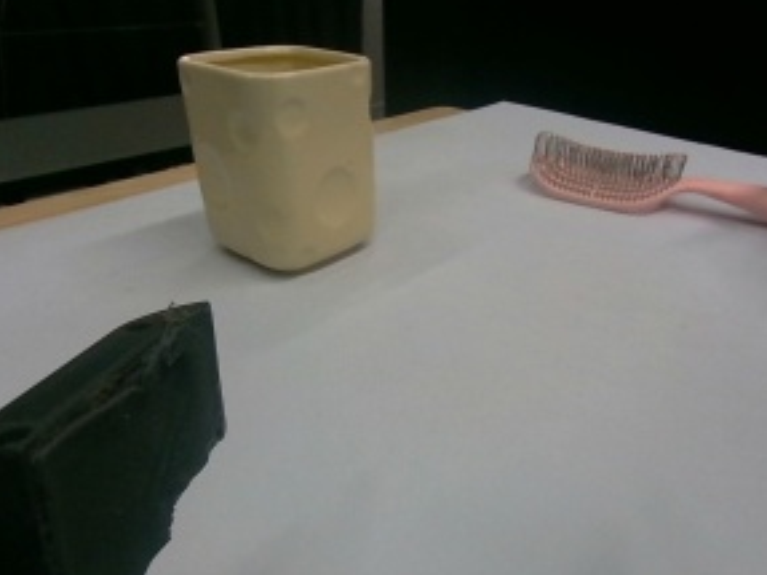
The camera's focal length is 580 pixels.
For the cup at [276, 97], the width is 0.10 meters.
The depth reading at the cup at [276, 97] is 0.28 meters.
